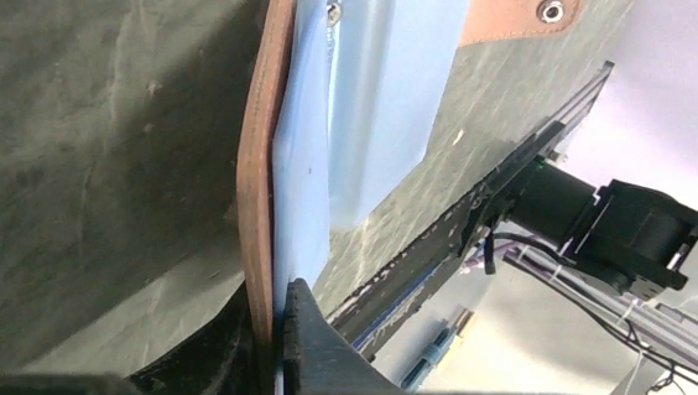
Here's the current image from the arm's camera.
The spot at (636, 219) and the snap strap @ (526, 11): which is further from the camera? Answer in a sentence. The spot at (636, 219) sits farther back.
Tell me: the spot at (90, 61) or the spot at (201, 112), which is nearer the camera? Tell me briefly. The spot at (90, 61), I think.
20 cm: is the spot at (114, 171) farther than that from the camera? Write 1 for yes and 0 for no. 0
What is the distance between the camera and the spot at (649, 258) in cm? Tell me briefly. Roughly 43.9 cm.
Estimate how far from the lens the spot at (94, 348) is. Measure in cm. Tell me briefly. Approximately 13.2 cm.
